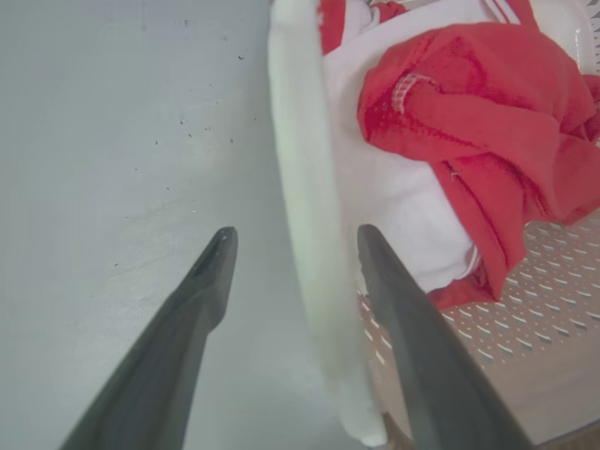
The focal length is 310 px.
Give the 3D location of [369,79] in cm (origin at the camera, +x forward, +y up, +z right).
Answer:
(14.8, 7.2, 3.5)

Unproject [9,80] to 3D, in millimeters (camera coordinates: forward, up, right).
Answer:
(204, 101, -204)

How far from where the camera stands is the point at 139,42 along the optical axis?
0.206 m

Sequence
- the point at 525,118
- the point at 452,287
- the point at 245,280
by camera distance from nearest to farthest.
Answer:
the point at 525,118 < the point at 452,287 < the point at 245,280

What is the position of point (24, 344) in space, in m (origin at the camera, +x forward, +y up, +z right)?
(0.253, -0.101, -0.232)

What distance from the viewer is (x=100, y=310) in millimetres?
252

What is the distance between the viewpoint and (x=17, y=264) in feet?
0.775

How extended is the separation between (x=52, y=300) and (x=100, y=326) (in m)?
0.042

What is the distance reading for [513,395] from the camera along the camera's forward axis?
0.147 m

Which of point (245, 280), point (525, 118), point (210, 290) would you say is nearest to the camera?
point (210, 290)

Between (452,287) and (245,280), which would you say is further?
(245,280)

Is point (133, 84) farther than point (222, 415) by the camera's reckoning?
No

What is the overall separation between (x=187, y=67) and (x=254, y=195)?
0.104 m

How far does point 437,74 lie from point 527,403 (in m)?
0.165

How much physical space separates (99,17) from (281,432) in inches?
14.84

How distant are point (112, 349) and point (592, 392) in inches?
12.81

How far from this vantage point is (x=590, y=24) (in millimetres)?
217

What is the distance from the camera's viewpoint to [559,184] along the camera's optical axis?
0.178 metres

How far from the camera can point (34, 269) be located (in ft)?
0.782

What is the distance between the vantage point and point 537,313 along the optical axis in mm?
193

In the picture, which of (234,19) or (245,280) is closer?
(234,19)

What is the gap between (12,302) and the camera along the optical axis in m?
0.243

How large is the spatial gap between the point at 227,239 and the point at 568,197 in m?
0.206
